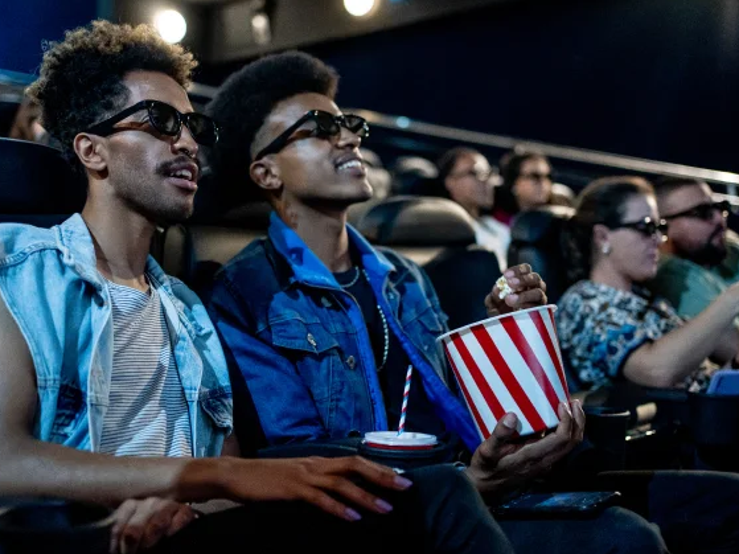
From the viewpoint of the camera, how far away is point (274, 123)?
81.9 inches

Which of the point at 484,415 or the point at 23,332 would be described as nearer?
the point at 23,332

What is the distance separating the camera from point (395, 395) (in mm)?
1967

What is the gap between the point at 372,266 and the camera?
6.75ft

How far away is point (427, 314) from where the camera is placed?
207 cm

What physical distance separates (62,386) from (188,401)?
0.26 meters

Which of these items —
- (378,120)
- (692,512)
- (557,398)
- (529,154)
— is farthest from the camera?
(378,120)

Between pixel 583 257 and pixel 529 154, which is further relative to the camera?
pixel 529 154

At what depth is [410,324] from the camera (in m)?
2.03

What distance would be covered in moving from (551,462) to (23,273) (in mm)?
910

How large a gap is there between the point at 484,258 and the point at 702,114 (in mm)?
5251

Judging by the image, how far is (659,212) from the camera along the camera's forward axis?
306 centimetres

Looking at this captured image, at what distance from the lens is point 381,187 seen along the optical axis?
5.12m

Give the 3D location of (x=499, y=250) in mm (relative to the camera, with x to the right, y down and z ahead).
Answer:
(609, -125, 4438)

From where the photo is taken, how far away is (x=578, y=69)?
7.80 meters

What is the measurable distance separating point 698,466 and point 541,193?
267 cm

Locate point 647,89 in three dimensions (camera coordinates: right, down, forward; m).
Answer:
(2.20, -1.49, 7.47)

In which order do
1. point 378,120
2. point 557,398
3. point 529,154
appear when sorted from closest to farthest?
point 557,398 → point 529,154 → point 378,120

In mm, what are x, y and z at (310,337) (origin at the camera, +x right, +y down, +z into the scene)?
(-117, 119, 1844)

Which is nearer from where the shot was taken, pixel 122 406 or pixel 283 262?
pixel 122 406

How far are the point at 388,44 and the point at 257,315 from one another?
7092mm

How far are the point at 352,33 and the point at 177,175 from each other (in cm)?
613

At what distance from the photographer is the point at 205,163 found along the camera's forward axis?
2193mm
